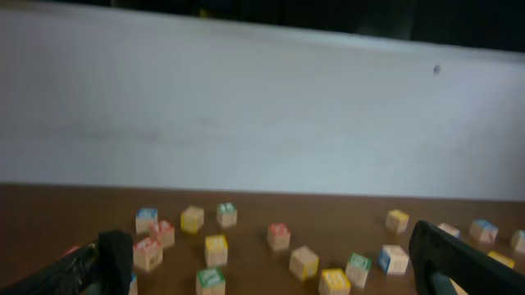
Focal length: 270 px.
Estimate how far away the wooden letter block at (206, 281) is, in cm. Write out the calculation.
Real span ≈ 3.7 cm
Opposite edges: (196, 281), (225, 281)
Span in the image = 225 − 196 = 29 px
Distance = focal length × real span ÷ span in the image = 270 × 3.7 ÷ 29 = 34.4 cm
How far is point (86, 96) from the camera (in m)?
0.58
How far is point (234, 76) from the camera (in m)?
0.60
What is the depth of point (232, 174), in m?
0.66
